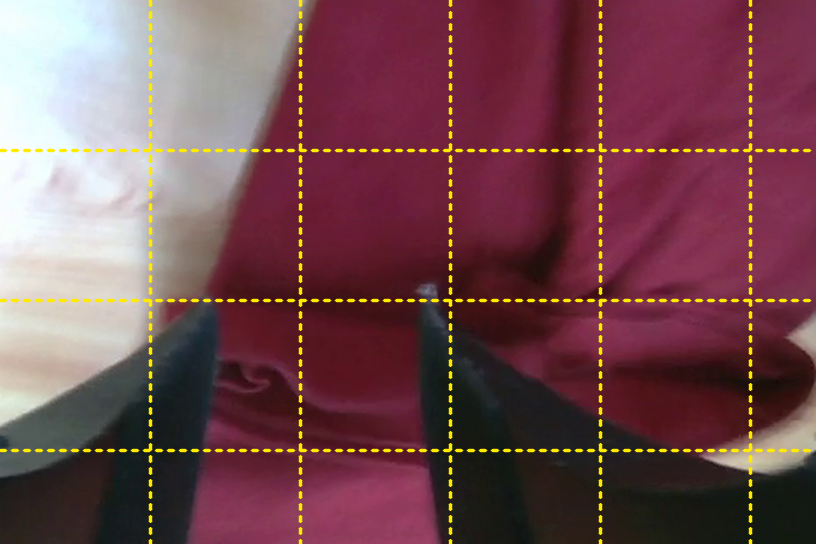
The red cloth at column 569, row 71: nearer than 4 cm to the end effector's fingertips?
no
